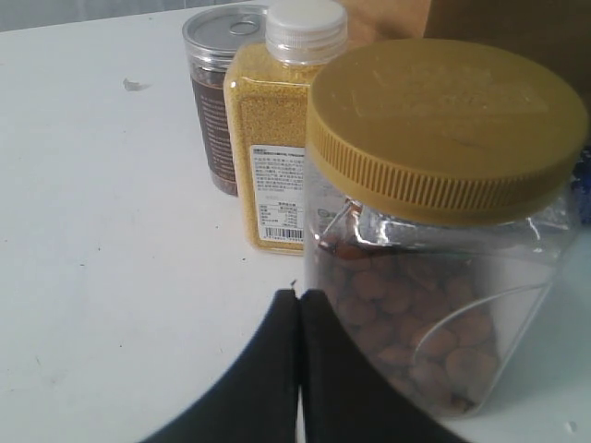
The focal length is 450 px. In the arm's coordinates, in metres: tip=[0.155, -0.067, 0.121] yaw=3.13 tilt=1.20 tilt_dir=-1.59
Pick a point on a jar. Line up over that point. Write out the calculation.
Jar: pixel (446, 142)
Where the gripper would land: below the image
Error right in the image ≈ 0.043 m
Error up in the image ≈ 0.044 m
Image right, in the arm's axes = (cos(yaw), sin(yaw)) = (cos(3.13), sin(3.13)) = (-1.000, 0.012)
Image up, in the arm's axes = (-sin(yaw), cos(yaw)) = (-0.012, -1.000)
Move = error right × image right + error up × image up = 0.043 × (-1.000, 0.012) + 0.044 × (-0.012, -1.000) = (-0.044, -0.043) m
Target = tip + move = (0.155, -0.067) + (-0.044, -0.043) = (0.111, -0.110) m
Distance to move = √((-0.044)² + (-0.043)²) = 0.062 m
Lined up before moving (within 0.02 m)? 0.062 ≥ 0.02, so no
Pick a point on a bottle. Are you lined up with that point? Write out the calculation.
Bottle: pixel (270, 76)
Where the gripper would land: below the image
Error right in the image ≈ -0.013 m
Error up in the image ≈ 0.139 m
Image right, in the arm's axes = (cos(yaw), sin(yaw)) = (cos(3.13), sin(3.13)) = (-1.000, 0.012)
Image up, in the arm's axes = (-sin(yaw), cos(yaw)) = (-0.012, -1.000)
Move = error right × image right + error up × image up = -0.013 × (-1.000, 0.012) + 0.139 × (-0.012, -1.000) = (0.011, -0.139) m
Target = tip + move = (0.155, -0.067) + (0.011, -0.139) = (0.166, -0.206) m
Distance to move = √(0.011² + (-0.139)²) = 0.139 m
Lined up (within 0.02 m)? 0.139 ≥ 0.02, so no
